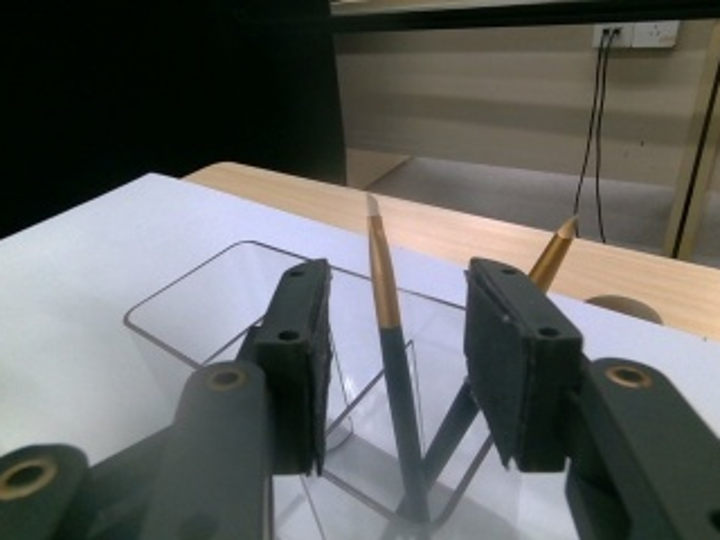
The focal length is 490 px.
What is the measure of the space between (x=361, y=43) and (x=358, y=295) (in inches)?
62.03

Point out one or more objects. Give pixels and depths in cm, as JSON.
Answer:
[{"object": "pencil", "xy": [388, 338], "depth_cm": 15.7}]

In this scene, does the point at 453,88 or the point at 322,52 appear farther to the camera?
the point at 453,88

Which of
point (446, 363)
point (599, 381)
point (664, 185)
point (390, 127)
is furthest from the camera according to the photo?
point (390, 127)

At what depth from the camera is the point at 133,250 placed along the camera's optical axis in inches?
17.32

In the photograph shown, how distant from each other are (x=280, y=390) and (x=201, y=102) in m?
1.616

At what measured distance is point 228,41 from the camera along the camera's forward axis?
59.18 inches

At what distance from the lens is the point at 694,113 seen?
1137 mm

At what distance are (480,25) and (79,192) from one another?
1.070 meters

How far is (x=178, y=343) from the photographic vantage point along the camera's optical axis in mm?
191

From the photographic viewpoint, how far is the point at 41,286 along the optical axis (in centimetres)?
40.9

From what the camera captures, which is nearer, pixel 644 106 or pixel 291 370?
pixel 291 370

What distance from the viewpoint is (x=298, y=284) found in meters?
0.094

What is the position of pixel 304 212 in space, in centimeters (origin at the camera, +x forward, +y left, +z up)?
(50.2, 5.7, 5.9)

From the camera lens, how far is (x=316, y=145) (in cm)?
143.8

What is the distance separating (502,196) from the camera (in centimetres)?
185.4

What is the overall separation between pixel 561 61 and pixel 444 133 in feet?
1.355

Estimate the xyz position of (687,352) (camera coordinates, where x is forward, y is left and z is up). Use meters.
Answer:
(0.251, -0.168, -0.042)
